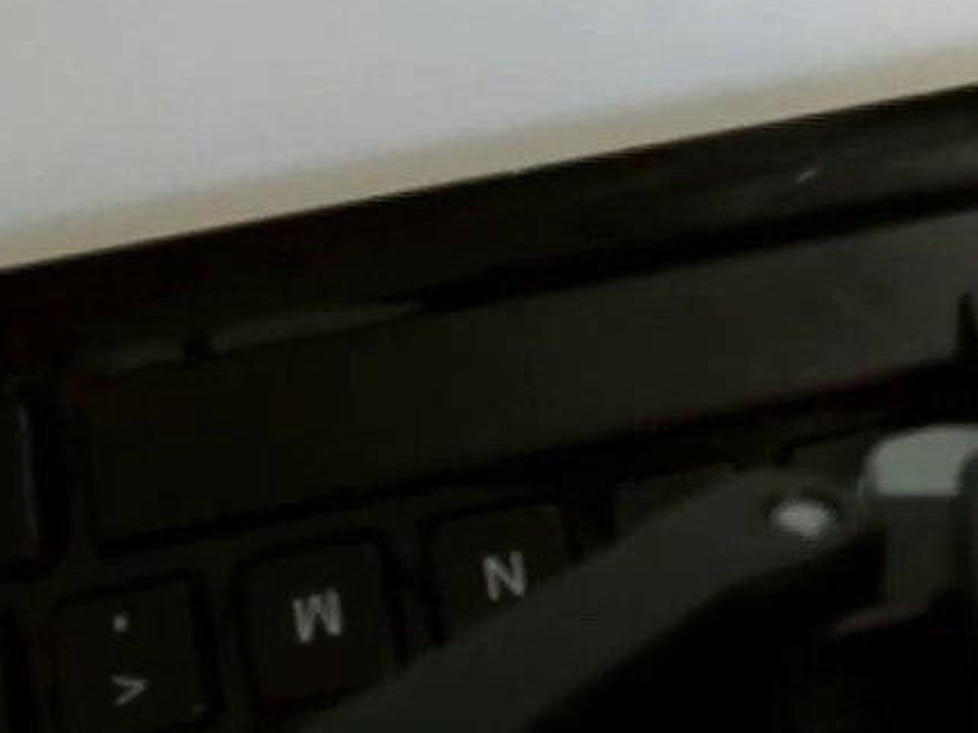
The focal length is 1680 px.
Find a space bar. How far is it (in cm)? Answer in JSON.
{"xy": [243, 434], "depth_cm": 17.3}
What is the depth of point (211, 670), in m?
0.168
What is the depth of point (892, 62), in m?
0.205
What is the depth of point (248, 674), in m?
0.167
